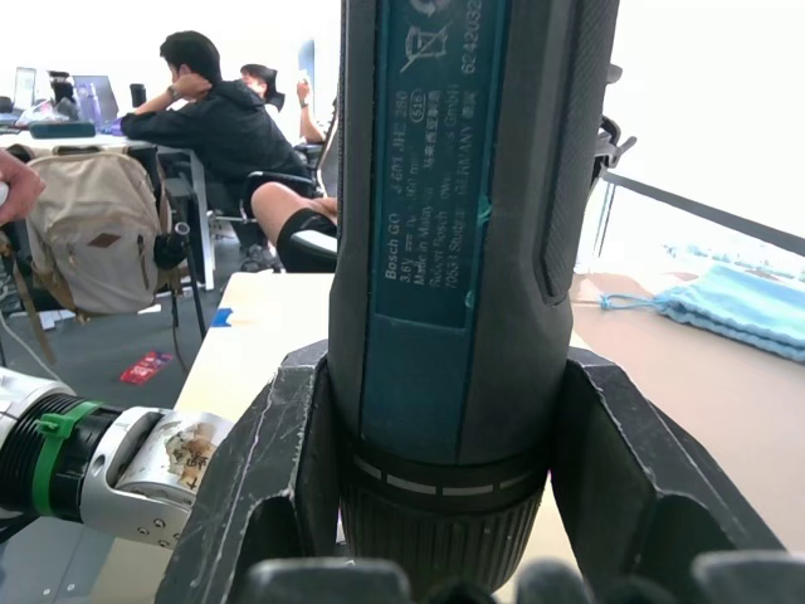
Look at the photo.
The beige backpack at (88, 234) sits 1.12 meters from the camera.
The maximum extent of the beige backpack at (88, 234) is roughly 0.40 meters.
